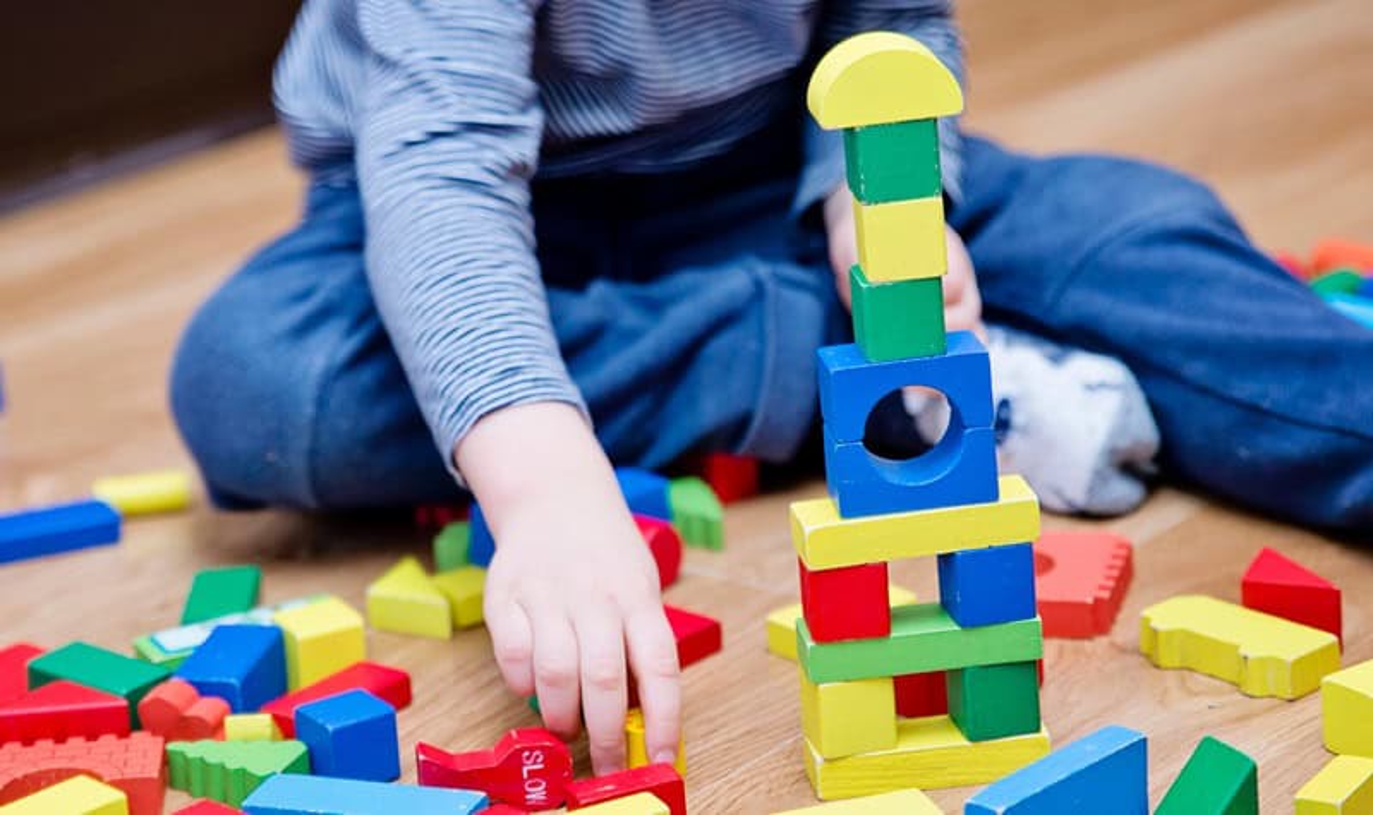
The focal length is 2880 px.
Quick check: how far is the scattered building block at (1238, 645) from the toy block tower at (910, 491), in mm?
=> 178 mm.
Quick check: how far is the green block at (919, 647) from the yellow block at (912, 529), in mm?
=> 44 mm.
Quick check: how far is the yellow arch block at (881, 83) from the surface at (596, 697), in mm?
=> 242 mm.
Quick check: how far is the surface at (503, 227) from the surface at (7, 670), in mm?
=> 266 mm.
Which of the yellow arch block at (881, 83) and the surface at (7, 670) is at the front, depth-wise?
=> The yellow arch block at (881, 83).
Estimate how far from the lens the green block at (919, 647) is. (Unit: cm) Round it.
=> 98 cm.
